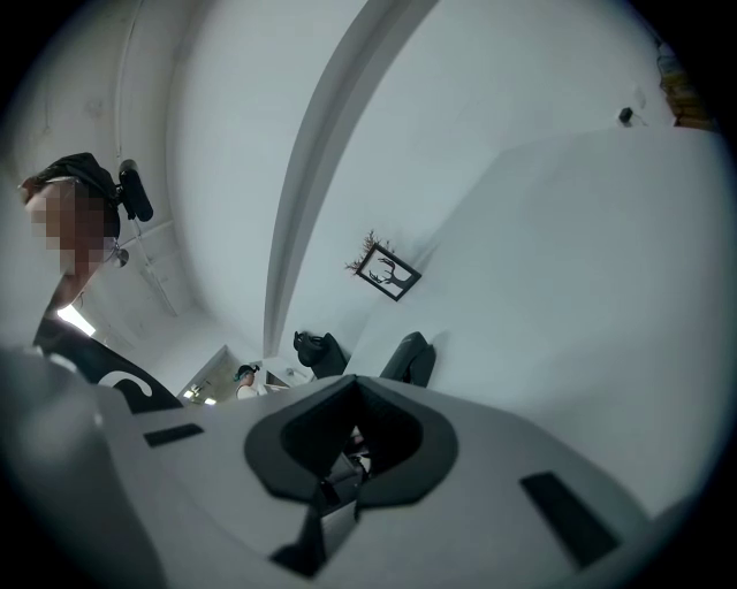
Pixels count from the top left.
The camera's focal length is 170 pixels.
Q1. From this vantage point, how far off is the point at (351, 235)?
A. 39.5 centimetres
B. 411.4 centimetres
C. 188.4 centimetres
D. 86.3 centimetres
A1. D. 86.3 centimetres

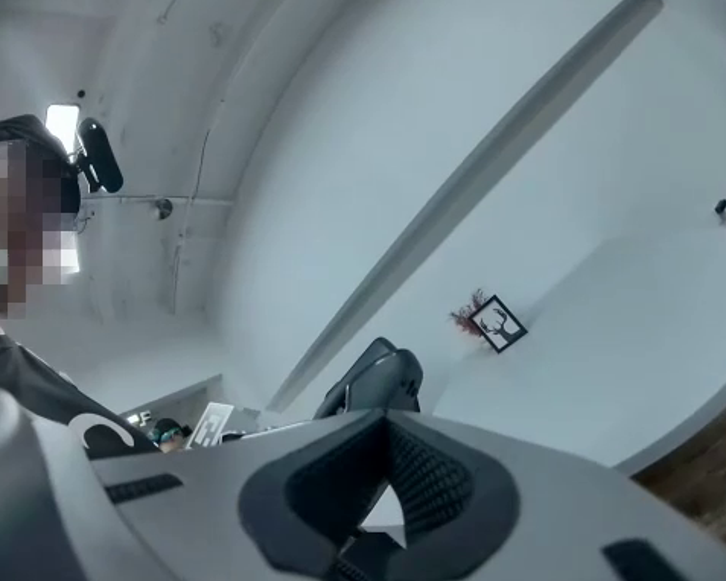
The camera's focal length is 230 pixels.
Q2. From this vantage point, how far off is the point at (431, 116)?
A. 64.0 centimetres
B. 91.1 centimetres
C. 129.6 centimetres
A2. B. 91.1 centimetres

